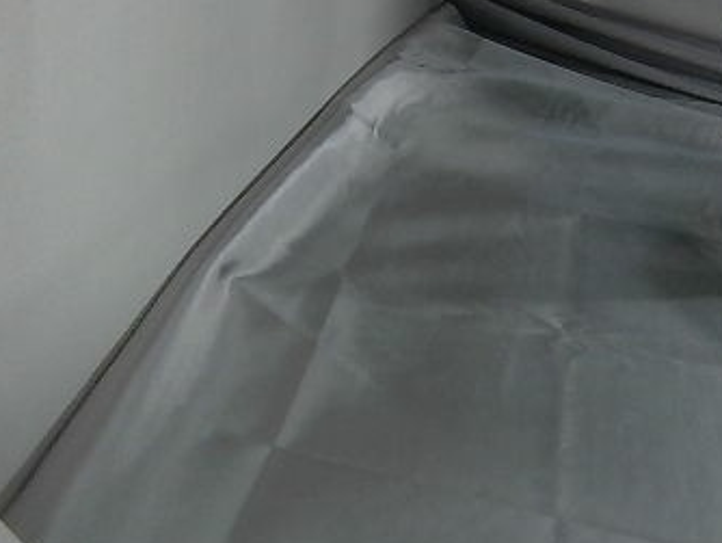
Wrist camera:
true distance the spot at pixel x=515, y=42 to the spot at pixel x=543, y=165:
34 cm
the spot at pixel x=98, y=284 distance to camera:
60 cm
the spot at pixel x=582, y=371 camera distance:
75 cm
the spot at pixel x=383, y=269 or the spot at pixel x=515, y=42 in front:
The spot at pixel x=383, y=269
the spot at pixel x=543, y=165 depth from viewpoint:
102 cm
